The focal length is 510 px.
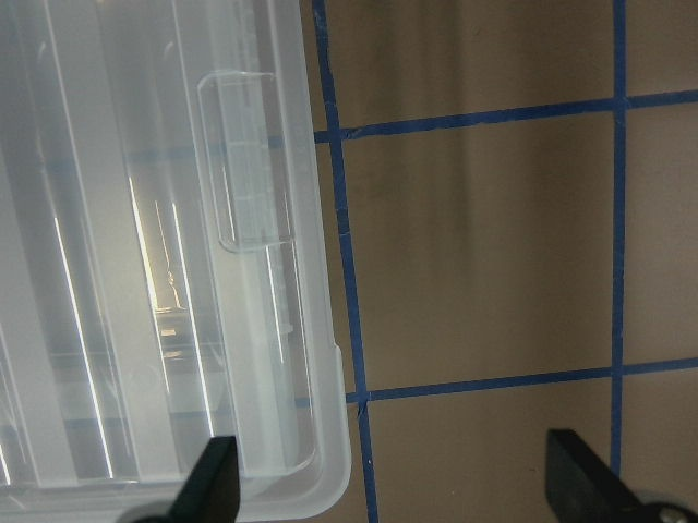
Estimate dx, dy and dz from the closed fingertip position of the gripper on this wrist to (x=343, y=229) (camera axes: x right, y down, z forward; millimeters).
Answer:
(-19, -86, 281)

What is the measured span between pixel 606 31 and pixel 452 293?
0.248 meters

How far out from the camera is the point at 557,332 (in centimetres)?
46.2

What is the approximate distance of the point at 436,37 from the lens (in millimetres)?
407

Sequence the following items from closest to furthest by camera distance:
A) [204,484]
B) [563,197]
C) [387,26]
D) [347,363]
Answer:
[204,484] < [387,26] < [563,197] < [347,363]

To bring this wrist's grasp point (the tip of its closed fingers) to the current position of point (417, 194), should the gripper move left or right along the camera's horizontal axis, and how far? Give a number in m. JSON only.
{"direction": "right", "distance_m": 0.045}

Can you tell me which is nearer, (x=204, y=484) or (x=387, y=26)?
(x=204, y=484)

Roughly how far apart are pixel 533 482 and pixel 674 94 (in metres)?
0.374

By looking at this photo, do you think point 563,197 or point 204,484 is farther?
point 563,197

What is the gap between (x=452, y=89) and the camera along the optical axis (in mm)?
416

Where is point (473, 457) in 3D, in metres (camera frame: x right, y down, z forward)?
(0.118, 0.189, 0.490)

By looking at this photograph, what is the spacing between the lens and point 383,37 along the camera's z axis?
407mm

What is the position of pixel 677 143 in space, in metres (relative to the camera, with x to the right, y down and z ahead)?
(0.275, -0.100, 0.425)

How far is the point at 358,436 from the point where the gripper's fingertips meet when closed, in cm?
34.3

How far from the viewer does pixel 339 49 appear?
16.08 inches

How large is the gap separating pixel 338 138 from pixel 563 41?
197 mm

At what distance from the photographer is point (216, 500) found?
0.123m

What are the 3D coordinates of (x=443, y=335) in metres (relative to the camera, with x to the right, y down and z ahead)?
(0.084, 0.067, 0.463)

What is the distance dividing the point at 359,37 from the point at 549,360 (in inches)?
12.95

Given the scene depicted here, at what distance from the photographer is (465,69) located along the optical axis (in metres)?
0.412

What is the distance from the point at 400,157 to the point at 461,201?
0.212ft

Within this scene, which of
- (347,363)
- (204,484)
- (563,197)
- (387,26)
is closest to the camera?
(204,484)

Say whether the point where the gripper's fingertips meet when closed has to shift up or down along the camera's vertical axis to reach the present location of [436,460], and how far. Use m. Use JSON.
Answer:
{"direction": "down", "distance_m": 0.135}

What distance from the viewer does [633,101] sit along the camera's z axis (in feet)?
1.371

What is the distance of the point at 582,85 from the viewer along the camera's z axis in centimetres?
41.5

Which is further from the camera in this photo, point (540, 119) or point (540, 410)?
point (540, 410)

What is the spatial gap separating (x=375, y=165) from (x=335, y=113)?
0.176ft
